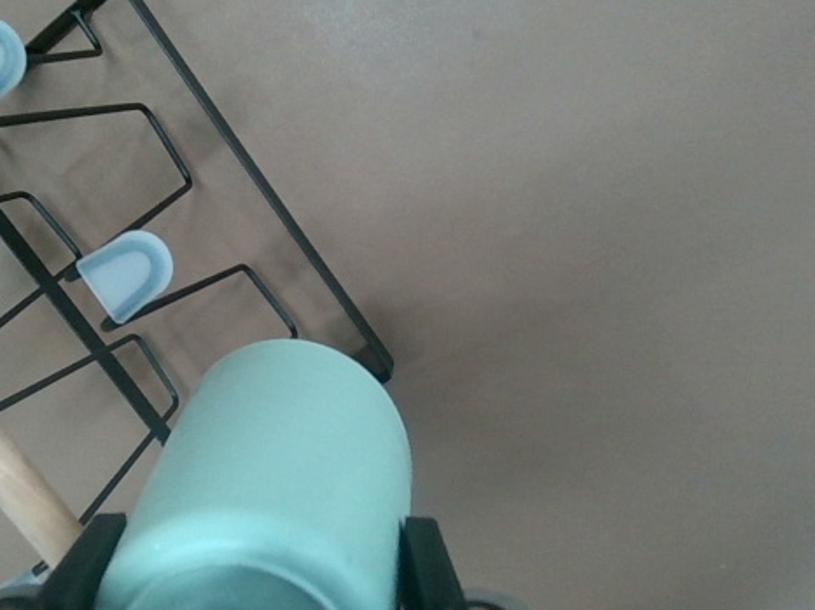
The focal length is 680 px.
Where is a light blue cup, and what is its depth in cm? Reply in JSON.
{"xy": [249, 603], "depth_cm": 12.3}
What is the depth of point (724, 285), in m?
0.30
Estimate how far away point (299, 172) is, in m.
0.32
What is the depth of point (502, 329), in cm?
32.7
